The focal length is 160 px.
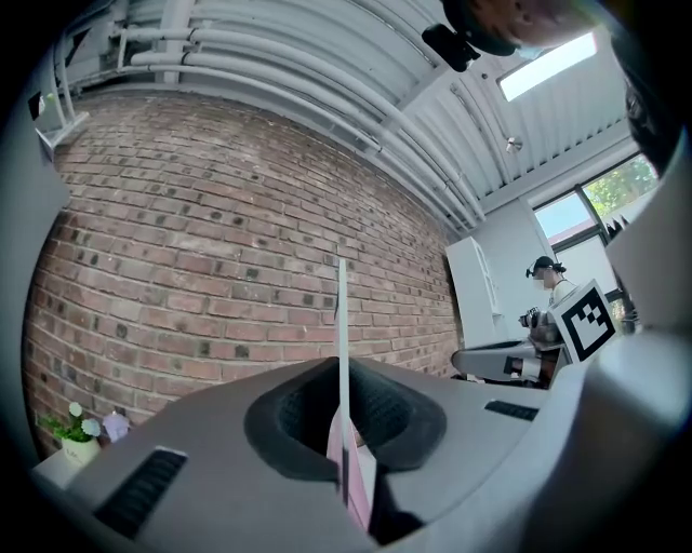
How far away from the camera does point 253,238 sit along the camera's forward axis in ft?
1.670

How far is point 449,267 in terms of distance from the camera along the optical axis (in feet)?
4.812

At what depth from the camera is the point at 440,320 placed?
105.8 cm

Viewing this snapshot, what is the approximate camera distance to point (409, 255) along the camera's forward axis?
1.052m

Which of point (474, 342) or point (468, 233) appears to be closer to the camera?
point (474, 342)

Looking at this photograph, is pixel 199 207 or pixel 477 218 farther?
pixel 477 218

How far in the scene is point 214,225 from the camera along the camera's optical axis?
0.440 meters

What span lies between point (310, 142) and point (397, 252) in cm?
90.8

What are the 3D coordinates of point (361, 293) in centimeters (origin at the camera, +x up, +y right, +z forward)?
(-7.1, 7.1, 70.8)

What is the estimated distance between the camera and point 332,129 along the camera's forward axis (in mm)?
1032

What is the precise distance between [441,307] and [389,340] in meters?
0.663

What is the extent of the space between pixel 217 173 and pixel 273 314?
1.952 ft

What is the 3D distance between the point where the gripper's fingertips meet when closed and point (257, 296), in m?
0.451

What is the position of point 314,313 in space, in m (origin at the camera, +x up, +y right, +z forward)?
(-0.128, -0.109, 0.556)

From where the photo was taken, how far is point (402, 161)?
3.978ft

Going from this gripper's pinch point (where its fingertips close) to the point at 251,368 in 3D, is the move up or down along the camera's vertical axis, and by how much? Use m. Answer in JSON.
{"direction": "down", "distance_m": 0.207}

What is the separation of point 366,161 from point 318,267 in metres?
1.126

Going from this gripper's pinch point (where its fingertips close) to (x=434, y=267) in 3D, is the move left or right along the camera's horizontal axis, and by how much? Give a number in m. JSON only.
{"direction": "right", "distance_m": 0.718}

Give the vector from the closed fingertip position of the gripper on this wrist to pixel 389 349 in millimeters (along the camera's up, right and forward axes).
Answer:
(-281, 197, 593)

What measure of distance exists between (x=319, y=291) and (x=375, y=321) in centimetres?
29.5

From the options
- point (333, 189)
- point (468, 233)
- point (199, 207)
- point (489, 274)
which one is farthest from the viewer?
point (468, 233)

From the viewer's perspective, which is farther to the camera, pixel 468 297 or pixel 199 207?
pixel 468 297

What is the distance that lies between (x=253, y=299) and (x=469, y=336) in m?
1.464

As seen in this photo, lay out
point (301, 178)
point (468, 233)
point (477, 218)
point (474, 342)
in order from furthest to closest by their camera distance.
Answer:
1. point (468, 233)
2. point (477, 218)
3. point (474, 342)
4. point (301, 178)

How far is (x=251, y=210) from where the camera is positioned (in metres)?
0.530

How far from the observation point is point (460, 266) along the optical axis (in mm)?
1238

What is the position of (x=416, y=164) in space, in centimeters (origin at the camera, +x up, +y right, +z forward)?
(97.6, 61.8, 118.3)
